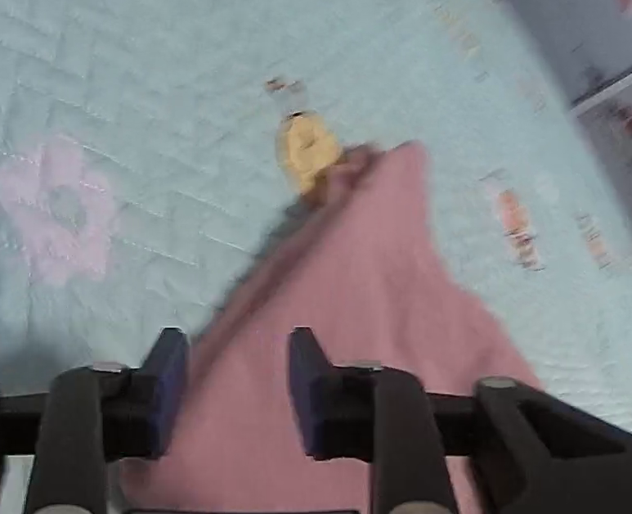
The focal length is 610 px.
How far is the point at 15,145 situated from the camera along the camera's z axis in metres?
0.196

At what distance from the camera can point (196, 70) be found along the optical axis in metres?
0.300

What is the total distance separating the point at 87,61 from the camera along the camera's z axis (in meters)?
0.239

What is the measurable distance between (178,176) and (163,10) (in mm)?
101

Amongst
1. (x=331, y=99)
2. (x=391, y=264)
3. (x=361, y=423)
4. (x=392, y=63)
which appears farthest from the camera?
(x=392, y=63)

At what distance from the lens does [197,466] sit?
0.192 metres

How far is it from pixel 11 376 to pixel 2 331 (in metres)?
0.014

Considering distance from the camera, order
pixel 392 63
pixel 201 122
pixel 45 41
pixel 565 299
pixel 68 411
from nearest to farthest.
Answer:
pixel 68 411, pixel 45 41, pixel 201 122, pixel 392 63, pixel 565 299

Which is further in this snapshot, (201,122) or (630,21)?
(630,21)

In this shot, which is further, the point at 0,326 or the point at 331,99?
the point at 331,99

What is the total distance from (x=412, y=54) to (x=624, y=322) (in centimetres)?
70.7

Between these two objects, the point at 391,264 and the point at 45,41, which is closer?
the point at 45,41

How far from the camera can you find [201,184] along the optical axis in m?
0.274

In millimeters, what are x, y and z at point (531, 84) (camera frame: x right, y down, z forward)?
(444, -336, 1147)

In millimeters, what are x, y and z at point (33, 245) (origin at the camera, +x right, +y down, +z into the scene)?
(-95, -2, 191)

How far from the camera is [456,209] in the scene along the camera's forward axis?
531 mm

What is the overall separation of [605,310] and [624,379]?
117 millimetres

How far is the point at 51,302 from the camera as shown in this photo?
0.621 feet

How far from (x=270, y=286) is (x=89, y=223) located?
8.4cm

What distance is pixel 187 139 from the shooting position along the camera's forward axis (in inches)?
10.87

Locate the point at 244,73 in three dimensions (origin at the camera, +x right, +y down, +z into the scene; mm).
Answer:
(-40, -106, 338)

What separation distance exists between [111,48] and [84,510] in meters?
0.236

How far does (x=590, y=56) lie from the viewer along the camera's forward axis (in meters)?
2.201
